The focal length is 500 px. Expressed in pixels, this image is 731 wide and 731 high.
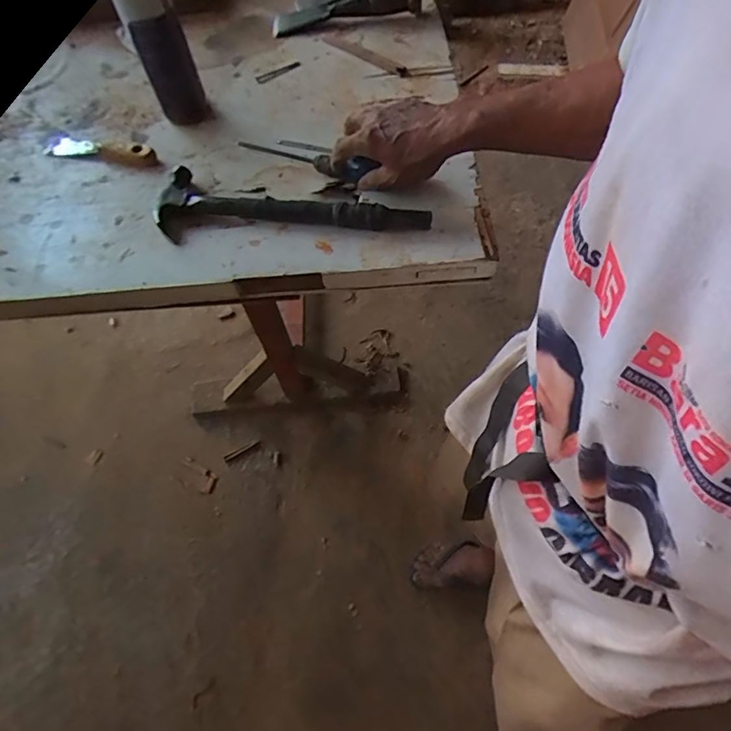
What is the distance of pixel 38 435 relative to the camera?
1474mm

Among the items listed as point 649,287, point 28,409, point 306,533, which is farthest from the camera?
point 28,409

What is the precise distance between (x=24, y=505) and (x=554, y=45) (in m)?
2.524

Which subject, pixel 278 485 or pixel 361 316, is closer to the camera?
pixel 278 485

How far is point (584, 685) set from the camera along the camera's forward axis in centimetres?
45.6

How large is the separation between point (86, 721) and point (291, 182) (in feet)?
3.928

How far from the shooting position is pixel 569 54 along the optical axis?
2.010 m

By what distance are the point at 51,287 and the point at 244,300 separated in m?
0.219

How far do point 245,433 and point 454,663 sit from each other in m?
0.755

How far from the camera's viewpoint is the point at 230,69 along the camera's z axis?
756mm

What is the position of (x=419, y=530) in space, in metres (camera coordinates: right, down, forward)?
(0.142, 0.430, 1.302)

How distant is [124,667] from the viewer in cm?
112.2

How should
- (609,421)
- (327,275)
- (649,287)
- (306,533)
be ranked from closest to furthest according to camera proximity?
(649,287) → (609,421) → (327,275) → (306,533)

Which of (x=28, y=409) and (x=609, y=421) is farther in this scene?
(x=28, y=409)

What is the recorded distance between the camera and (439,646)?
3.715 feet

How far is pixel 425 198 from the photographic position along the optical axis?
60.3 cm

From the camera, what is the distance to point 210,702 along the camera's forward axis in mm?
1078

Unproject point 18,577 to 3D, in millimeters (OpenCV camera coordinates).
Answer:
(-868, 530, 1246)

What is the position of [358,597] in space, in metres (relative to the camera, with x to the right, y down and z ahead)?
(-0.018, 0.559, 1.201)

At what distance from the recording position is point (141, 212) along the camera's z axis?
624 mm

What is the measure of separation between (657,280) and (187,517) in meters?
1.297

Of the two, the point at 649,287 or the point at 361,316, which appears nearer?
the point at 649,287

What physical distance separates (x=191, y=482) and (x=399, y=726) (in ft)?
2.465
